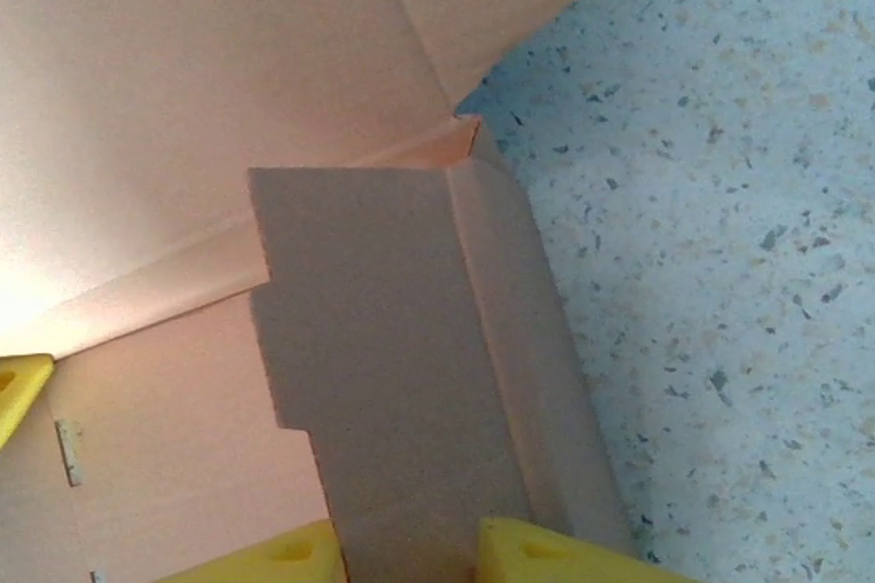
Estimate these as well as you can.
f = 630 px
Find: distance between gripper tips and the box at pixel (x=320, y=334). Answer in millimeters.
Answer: About 36 mm from the box at pixel (x=320, y=334).
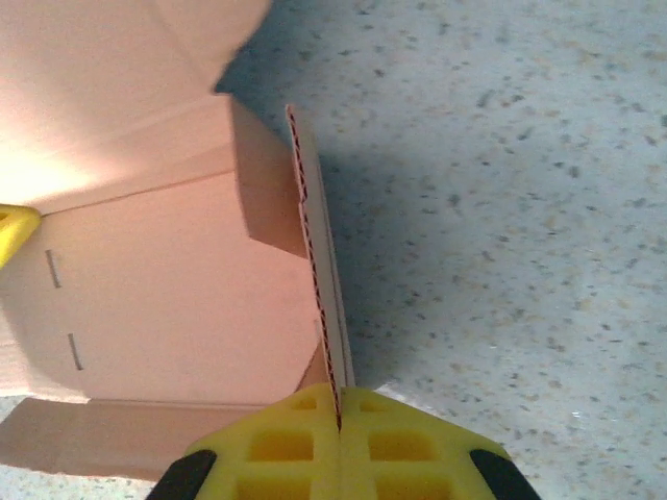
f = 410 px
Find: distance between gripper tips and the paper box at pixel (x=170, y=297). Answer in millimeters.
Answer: About 115 mm from the paper box at pixel (x=170, y=297).
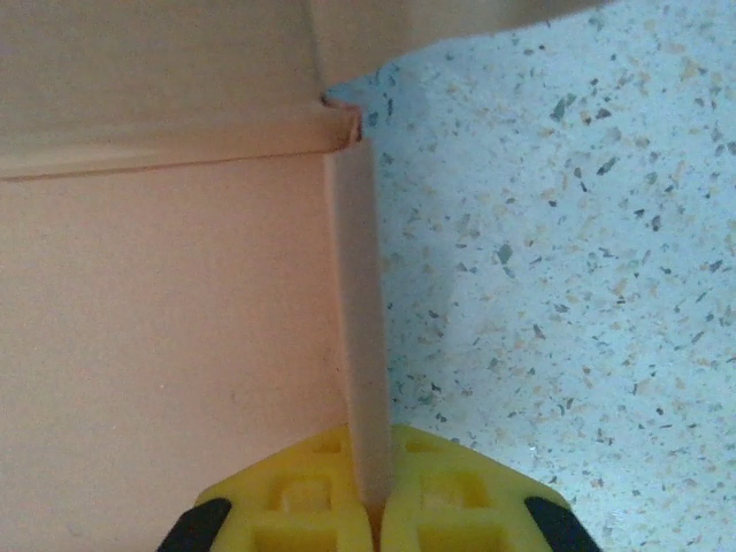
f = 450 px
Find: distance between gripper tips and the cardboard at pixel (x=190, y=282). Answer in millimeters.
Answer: About 52 mm from the cardboard at pixel (x=190, y=282).
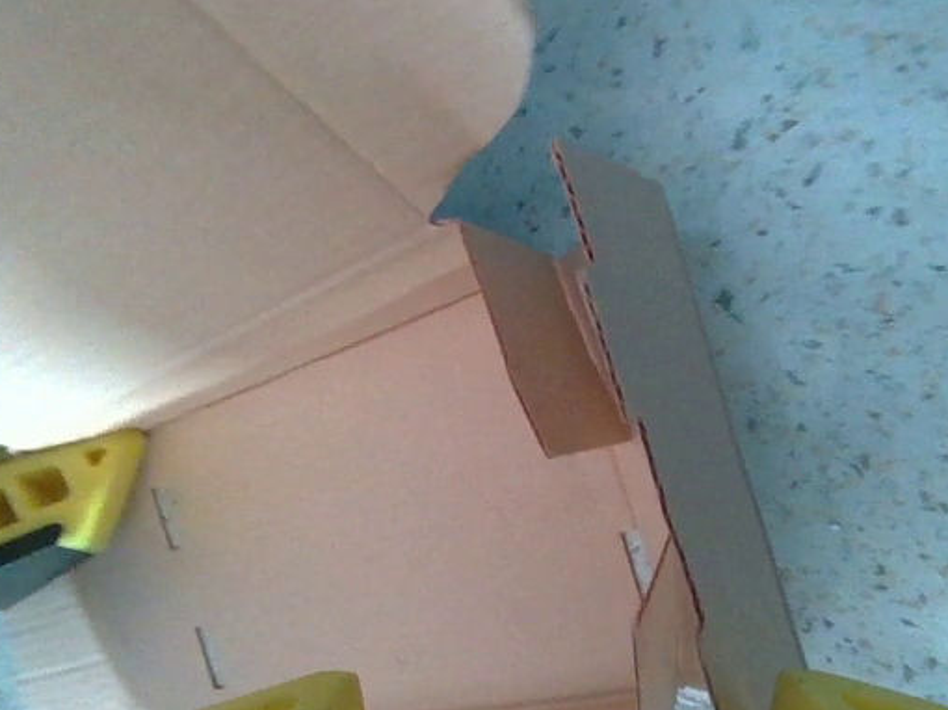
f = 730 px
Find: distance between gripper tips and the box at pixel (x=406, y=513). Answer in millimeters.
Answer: About 103 mm from the box at pixel (x=406, y=513).
